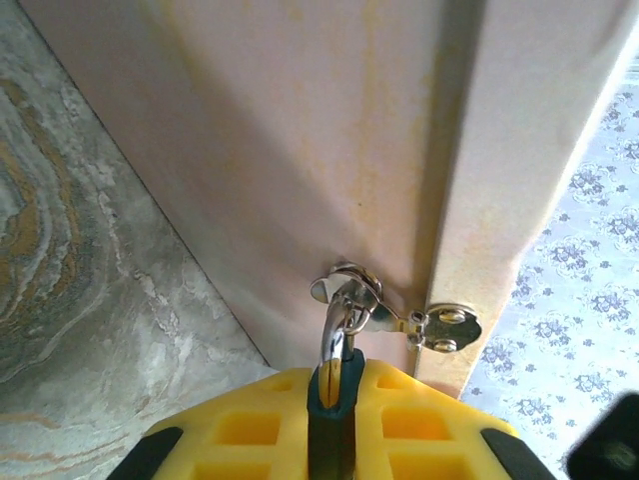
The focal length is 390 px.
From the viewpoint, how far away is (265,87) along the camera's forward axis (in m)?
0.06

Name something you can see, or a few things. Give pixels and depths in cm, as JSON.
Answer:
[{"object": "padlock", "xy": [330, 425], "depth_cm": 6.9}]

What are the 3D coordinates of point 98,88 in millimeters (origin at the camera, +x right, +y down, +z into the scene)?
(-43, -29, 74)

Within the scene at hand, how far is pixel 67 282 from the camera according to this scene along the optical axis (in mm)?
83

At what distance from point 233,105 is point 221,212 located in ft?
0.11

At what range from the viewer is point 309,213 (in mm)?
81

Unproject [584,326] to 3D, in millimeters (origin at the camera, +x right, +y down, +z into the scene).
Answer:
(379, 125, 565)

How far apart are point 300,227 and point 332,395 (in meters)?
0.04

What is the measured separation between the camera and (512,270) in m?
0.07

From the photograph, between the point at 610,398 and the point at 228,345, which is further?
the point at 610,398

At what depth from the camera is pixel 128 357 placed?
10.5 centimetres

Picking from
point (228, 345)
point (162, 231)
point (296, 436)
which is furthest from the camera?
point (228, 345)

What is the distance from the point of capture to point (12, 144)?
67mm

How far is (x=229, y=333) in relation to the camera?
0.15 metres

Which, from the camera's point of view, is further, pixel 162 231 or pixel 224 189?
pixel 162 231

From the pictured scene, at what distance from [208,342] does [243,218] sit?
67 millimetres

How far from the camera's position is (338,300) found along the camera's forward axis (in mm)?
85

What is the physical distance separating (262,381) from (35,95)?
68 mm
